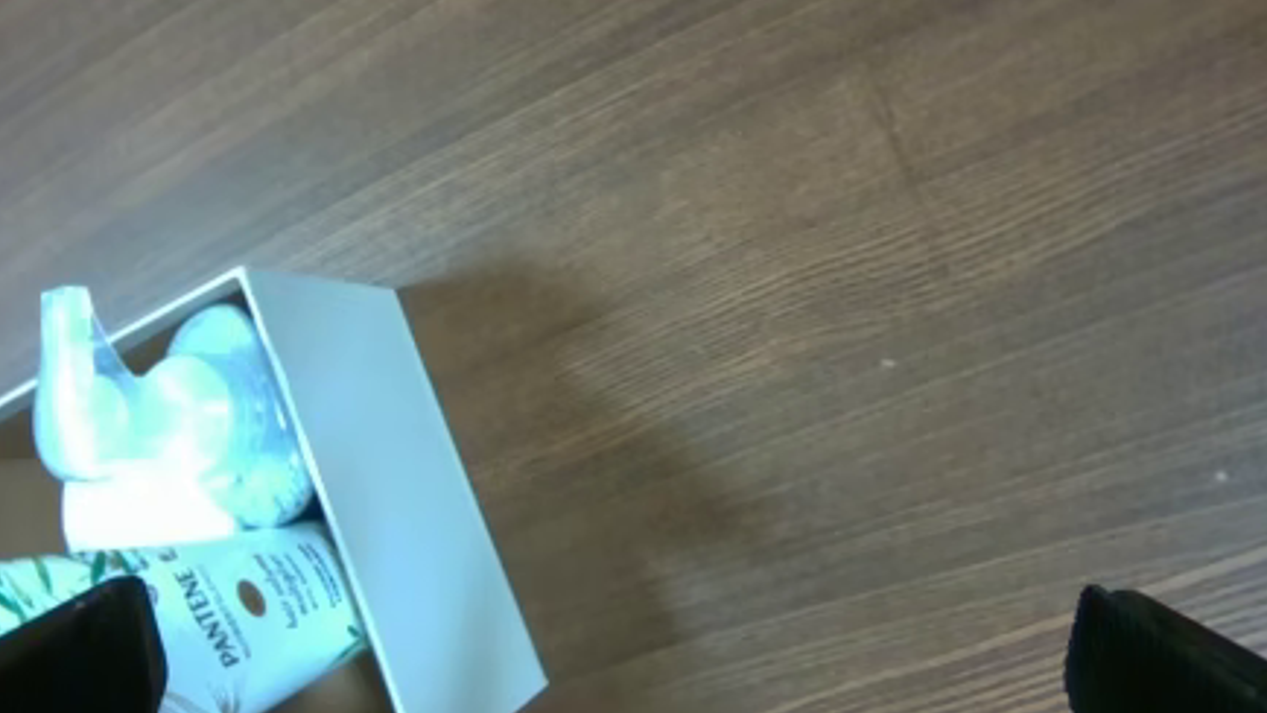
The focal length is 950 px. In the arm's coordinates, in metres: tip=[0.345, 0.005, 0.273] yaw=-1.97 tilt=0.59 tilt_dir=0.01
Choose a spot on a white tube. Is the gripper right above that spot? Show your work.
White tube: pixel (255, 618)
Spot straight below the gripper: (832, 450)
Gap right in the picture ≈ -0.181 m
Gap up in the picture ≈ -0.052 m
Picture right, in the arm's axes = (cos(yaw), sin(yaw)) = (cos(-1.97), sin(-1.97)) = (-0.389, -0.921)
Picture up, in the arm's axes = (-sin(yaw), cos(yaw)) = (0.921, -0.389)
Move = gap right * picture right + gap up * picture up = -0.181 * (-0.389, -0.921) + (-0.052) * (0.921, -0.389) = (0.023, 0.187) m
Target = tip + move = (0.345, 0.005) + (0.023, 0.187) = (0.368, 0.192) m
Length of the move = sqrt(0.023^2 + 0.187^2) = 0.188 m
Lined up (within 0.02 m)? 0.188 >= 0.02, so no
